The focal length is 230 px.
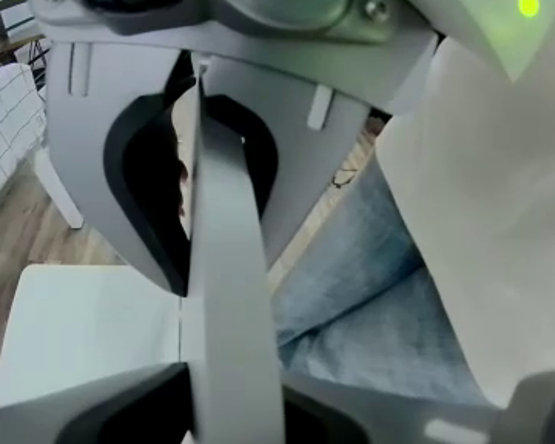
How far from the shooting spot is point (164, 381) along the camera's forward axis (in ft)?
0.18

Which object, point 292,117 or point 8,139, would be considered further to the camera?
point 8,139

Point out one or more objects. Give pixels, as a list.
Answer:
- seat [88, 332]

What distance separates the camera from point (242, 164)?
7.9 centimetres

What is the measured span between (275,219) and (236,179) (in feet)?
0.12

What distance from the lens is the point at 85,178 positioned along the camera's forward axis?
0.226ft

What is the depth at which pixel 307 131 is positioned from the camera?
8.2 centimetres

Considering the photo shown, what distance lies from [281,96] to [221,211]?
0.142 feet

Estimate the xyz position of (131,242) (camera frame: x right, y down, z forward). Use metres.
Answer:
(-0.063, 0.008, 0.087)

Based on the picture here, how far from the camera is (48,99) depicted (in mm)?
51

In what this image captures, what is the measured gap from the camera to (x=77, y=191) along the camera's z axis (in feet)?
0.23

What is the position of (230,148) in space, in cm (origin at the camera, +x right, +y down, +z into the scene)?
(-1.5, -2.6, 8.0)

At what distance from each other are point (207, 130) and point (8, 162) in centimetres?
70.3

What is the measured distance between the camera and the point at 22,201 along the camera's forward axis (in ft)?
2.49

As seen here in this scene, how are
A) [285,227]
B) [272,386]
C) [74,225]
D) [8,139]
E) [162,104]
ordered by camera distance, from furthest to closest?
[74,225] → [8,139] → [285,227] → [162,104] → [272,386]

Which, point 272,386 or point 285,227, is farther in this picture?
point 285,227

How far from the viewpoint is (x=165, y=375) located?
59 mm

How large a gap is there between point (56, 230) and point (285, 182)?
3.929 feet
